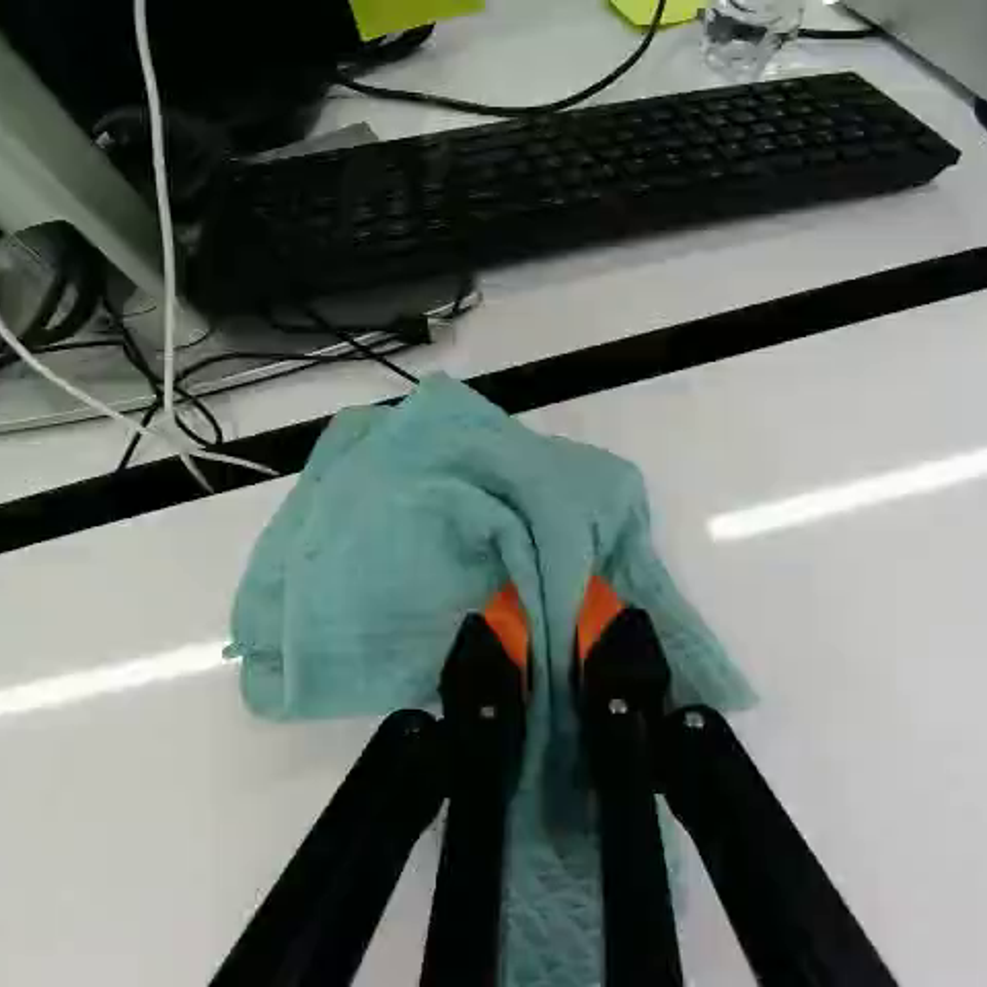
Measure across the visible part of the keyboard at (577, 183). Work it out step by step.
Physical size ≈ 42.9 cm
Endpoints: (202, 242), (929, 129)
Size in pixels = √((929 - 202)² + (242 - 129)²) = 736 px
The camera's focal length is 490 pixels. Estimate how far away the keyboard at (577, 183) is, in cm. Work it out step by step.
Distance from the camera = focal length · physical size / size in pixels = 490 · 42.9 / 736 = 28.6 cm
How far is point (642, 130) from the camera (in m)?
0.30
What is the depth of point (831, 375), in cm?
25.4
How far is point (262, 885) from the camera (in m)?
0.18
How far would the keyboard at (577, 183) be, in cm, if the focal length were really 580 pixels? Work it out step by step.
Distance from the camera = focal length · physical size / size in pixels = 580 · 42.9 / 736 = 33.8 cm
